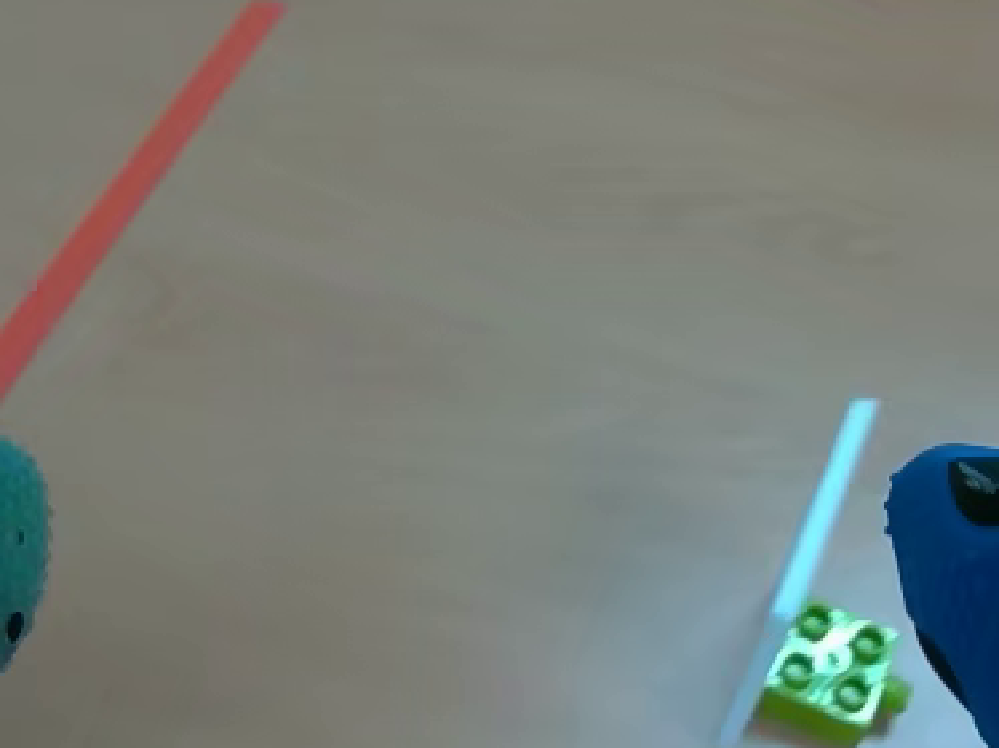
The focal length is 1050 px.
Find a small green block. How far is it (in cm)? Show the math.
Position in the image: (832, 687)
Edge pixels: (777, 653), (906, 704)
Size in pixels = √((906 − 777)² + (704 − 653)²) = 139 px
True size ≈ 4.1 cm
Distance from the camera = focal length × true size / size in pixels = 1050 × 4.1 / 139 = 31.0 cm
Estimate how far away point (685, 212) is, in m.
0.43
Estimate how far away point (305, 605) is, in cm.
33.9
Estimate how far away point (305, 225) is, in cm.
43.3
